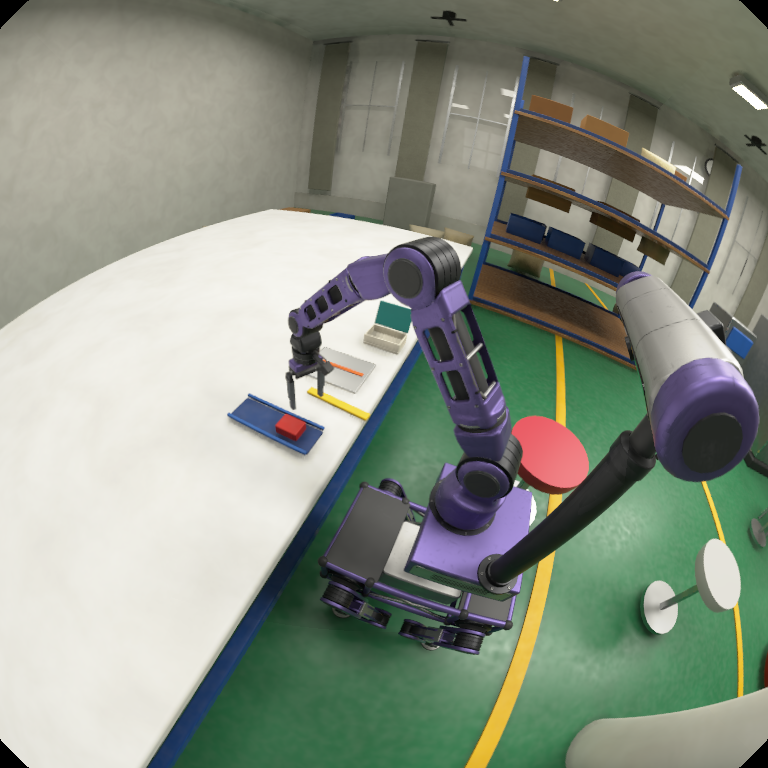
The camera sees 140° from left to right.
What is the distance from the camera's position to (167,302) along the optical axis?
1.36m

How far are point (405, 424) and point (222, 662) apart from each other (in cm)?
166.9

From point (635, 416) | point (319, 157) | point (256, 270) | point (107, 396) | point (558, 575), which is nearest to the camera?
point (107, 396)

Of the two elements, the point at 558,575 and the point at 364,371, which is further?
the point at 558,575

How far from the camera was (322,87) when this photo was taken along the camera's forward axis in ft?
17.37

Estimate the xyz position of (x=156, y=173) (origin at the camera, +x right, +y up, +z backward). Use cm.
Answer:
(-397.6, 367.8, -361.1)

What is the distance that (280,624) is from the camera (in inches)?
39.73

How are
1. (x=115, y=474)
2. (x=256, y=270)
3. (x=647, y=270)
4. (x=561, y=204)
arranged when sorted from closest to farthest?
(x=115, y=474), (x=256, y=270), (x=561, y=204), (x=647, y=270)

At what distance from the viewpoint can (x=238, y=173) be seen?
5.39 meters

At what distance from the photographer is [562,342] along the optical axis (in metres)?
3.37

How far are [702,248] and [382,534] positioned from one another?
29.071ft

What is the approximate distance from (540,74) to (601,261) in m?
4.81

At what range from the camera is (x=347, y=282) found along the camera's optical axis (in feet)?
1.64

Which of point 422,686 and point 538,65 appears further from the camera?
point 538,65

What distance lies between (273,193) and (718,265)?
1156.9 cm

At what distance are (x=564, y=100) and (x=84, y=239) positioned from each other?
9377mm

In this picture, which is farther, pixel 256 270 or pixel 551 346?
pixel 551 346

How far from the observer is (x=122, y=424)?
0.76m

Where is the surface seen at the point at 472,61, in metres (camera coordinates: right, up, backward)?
(1.948, 7.099, -4.122)

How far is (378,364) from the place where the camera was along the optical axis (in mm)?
1168

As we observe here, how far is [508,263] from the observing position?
5570 millimetres

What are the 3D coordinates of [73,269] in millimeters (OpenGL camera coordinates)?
(-4807, 1773, -2944)

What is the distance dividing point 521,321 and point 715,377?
3.76 m
